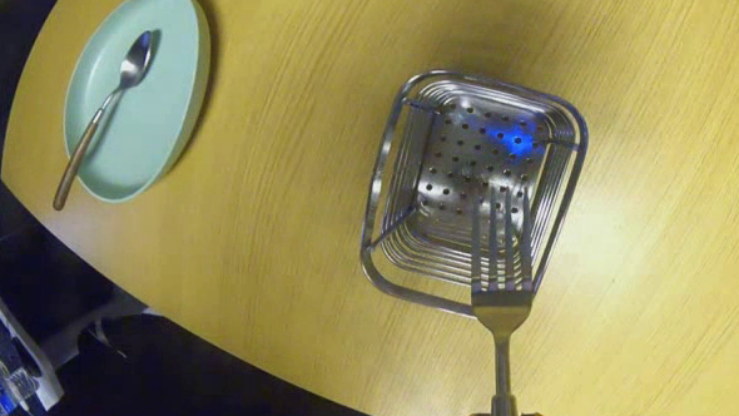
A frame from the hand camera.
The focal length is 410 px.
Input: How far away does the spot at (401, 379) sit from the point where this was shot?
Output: I'd say 29.2 centimetres.
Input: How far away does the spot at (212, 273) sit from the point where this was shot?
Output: I'd say 33.2 centimetres.
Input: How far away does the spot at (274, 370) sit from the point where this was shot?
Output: I'd say 33.5 centimetres.
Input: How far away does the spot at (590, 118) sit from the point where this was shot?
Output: I'd say 21.0 centimetres.
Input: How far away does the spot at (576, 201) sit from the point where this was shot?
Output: I'd say 22.1 centimetres.
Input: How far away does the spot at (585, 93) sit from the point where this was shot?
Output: I'd say 20.9 centimetres.
